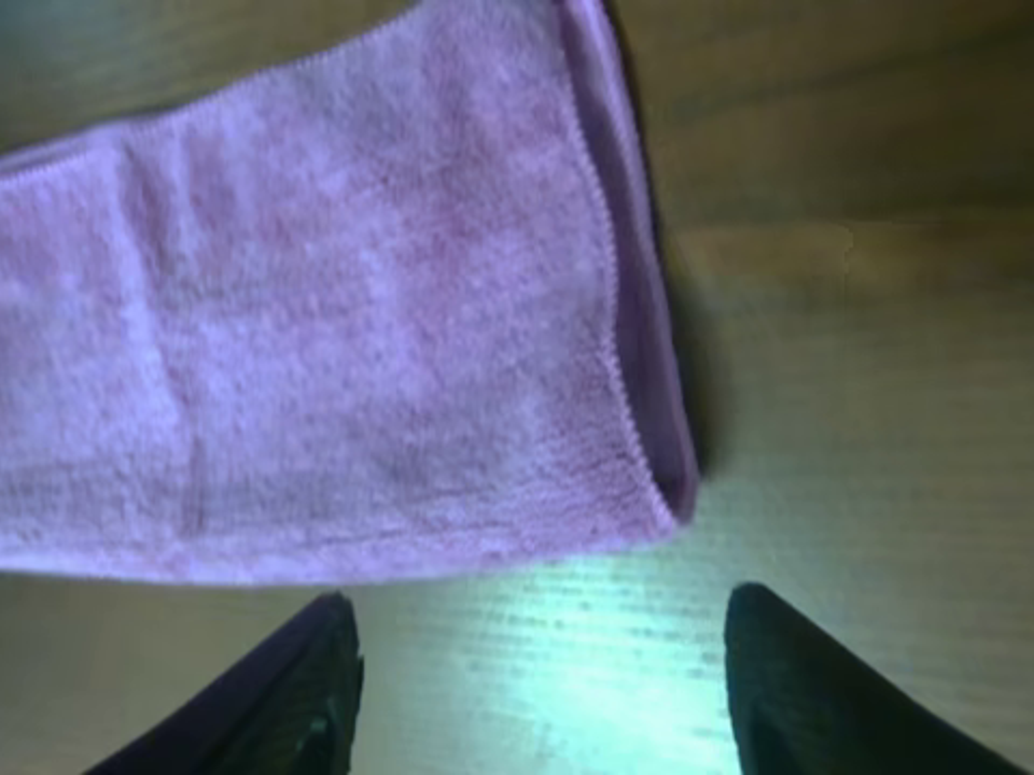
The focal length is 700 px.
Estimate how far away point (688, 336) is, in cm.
16.9
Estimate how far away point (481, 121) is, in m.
0.177
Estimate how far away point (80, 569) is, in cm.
24.3
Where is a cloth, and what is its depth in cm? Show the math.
Position in the image: (268, 321)
Edges: (220, 93), (303, 581)
Apparent size = √((303 − 220)² + (581 − 93)²) = 495 px
Physical size ≈ 14.7 cm
Distance = focal length × physical size / apparent size = 700 × 14.7 / 495 = 20.8 cm
